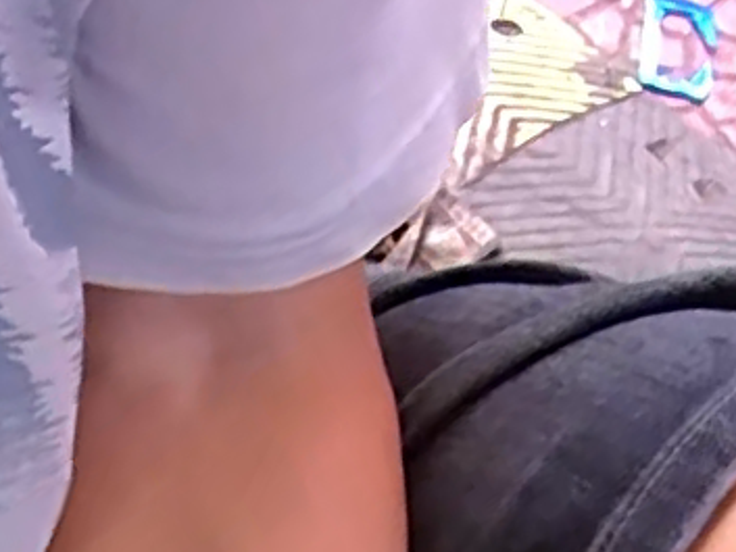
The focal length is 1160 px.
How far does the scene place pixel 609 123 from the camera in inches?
38.79

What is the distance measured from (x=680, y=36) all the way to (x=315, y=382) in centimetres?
92.7

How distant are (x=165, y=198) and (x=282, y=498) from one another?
77 mm

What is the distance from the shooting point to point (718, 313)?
0.276m

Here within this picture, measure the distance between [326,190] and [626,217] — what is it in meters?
0.695

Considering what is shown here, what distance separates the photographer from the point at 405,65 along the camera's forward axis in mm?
265

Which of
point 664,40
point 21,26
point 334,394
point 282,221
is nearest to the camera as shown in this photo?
point 21,26

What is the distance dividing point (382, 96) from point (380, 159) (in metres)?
0.015

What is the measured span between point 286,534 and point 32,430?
0.064 meters

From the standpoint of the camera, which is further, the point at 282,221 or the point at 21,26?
the point at 282,221

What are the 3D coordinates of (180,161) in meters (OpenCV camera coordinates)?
(-0.037, -0.023, 0.237)

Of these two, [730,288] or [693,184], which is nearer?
[730,288]

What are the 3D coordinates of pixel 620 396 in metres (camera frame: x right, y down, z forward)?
(0.058, 0.028, 0.260)

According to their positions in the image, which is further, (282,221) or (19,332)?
(282,221)

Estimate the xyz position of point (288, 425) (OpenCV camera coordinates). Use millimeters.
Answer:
(-19, 36, 276)

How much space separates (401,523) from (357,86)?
10.9 cm

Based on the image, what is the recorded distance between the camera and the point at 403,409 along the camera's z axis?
0.300 metres

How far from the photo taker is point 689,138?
996 mm

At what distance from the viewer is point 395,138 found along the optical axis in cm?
26.7

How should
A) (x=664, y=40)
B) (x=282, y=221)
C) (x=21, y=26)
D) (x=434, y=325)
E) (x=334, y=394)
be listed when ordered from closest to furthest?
(x=21, y=26) < (x=282, y=221) < (x=334, y=394) < (x=434, y=325) < (x=664, y=40)

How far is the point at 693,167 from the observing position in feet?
3.164

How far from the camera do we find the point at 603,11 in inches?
45.23

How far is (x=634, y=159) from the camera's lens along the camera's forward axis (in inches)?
37.72
